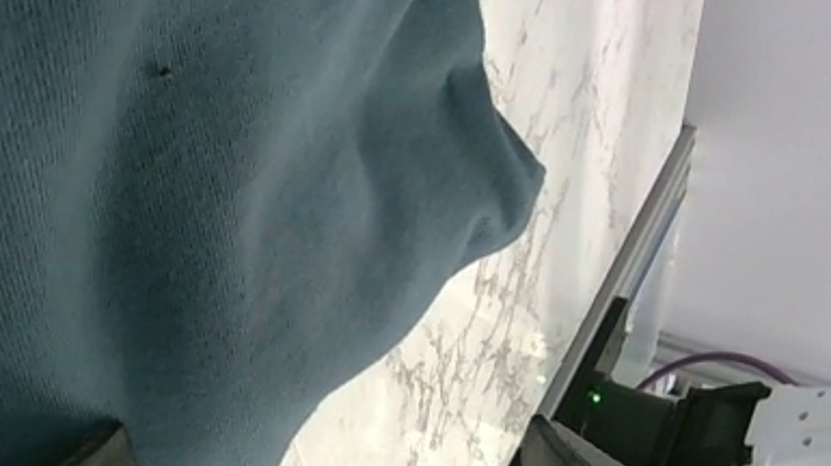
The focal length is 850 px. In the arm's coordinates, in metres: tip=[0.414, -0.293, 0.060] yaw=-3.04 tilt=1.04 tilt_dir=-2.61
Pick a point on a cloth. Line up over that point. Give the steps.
Cloth: pixel (50, 124)
Where the gripper would land: (243, 407)
Offset right in the image: about -0.032 m
Offset up in the image: about 0.062 m
Image right, in the arm's axes = (cos(yaw), sin(yaw)) = (cos(-3.04), sin(-3.04)) = (-0.995, -0.101)
Image up, in the arm's axes = (-sin(yaw), cos(yaw)) = (0.101, -0.995)
Move = offset right * image right + offset up * image up = -0.032 * (-0.995, -0.101) + 0.062 * (0.101, -0.995) = (0.038, -0.058) m
Target = tip + move = (0.414, -0.293) + (0.038, -0.058) = (0.452, -0.351) m
Length of the move = sqrt(0.038^2 + (-0.058)^2) = 0.069 m
Lined up already (within 0.02 m)? 0.069 >= 0.02, so no
